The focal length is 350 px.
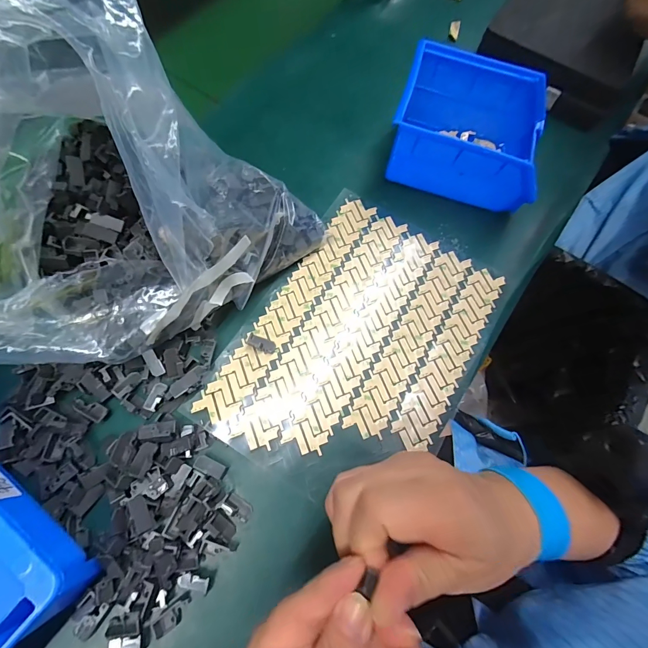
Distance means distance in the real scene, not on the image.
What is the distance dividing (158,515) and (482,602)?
25.1cm

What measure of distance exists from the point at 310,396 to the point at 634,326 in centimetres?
48.1

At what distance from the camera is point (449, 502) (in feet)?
0.504

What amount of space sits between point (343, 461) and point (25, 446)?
220mm

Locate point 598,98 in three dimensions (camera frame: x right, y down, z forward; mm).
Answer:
(296, -244, 378)

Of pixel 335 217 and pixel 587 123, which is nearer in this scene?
pixel 335 217

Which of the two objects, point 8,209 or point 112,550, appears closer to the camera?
point 112,550

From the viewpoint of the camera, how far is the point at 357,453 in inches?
10.24

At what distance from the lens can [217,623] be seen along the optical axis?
225 millimetres

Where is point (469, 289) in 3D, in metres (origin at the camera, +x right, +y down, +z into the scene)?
(0.131, -0.031, 0.316)

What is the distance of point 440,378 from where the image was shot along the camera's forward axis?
0.283 m

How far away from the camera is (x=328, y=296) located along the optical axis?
0.303 metres

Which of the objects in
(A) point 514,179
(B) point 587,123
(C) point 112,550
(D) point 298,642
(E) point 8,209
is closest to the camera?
(D) point 298,642

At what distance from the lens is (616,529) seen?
0.199 m

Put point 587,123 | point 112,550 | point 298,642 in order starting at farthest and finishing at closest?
point 587,123 → point 112,550 → point 298,642

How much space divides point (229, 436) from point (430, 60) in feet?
1.207

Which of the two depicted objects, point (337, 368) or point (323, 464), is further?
point (337, 368)

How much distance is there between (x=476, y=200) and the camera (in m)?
0.335

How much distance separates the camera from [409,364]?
0.287m

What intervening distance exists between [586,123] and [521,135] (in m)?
0.104

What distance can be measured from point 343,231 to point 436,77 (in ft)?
0.568

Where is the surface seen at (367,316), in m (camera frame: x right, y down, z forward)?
(0.037, -0.006, 0.299)

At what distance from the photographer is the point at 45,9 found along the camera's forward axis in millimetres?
119
